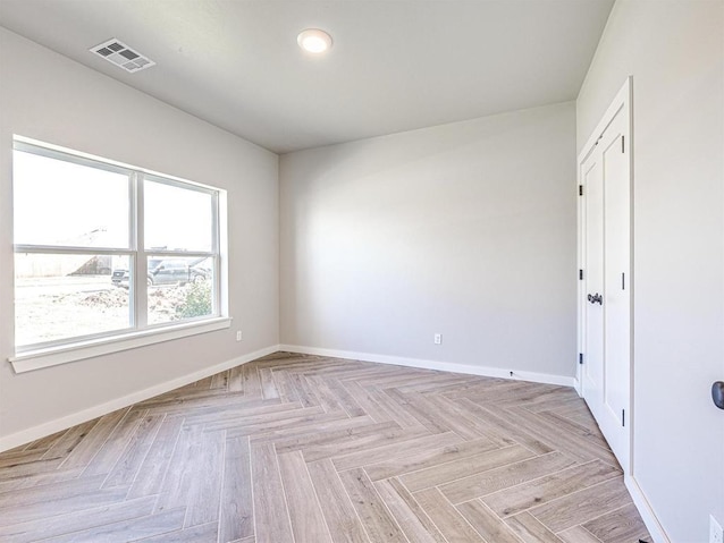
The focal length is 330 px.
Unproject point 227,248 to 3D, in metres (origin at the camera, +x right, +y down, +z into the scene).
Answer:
(-1.58, -0.27, 3.91)

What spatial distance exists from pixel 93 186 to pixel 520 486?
374cm

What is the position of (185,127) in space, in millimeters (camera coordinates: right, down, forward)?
(-1790, -1463, 3373)

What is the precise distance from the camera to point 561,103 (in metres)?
3.24

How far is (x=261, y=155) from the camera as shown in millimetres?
4404

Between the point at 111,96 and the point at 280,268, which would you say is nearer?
the point at 111,96

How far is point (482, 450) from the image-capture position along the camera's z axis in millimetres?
2164

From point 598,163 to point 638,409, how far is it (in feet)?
5.55

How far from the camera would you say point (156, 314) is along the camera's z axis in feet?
10.7

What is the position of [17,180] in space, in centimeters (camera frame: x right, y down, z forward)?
(-239, -63, 231)

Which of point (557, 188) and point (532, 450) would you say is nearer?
point (532, 450)

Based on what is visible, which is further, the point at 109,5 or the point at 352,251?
the point at 352,251

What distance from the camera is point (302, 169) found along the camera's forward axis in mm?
4545

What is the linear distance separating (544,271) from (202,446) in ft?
10.9

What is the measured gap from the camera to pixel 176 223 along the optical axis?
11.4 feet

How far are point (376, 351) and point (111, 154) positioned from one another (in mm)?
3299

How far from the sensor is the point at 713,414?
107cm

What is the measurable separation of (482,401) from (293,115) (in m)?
3.34

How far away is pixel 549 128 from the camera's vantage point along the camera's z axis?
3.28 metres

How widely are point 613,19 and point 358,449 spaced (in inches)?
124

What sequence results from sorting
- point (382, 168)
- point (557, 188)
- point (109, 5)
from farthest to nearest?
point (382, 168) > point (557, 188) > point (109, 5)

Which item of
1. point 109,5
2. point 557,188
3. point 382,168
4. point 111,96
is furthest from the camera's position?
point 382,168

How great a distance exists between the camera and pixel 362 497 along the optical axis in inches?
68.6
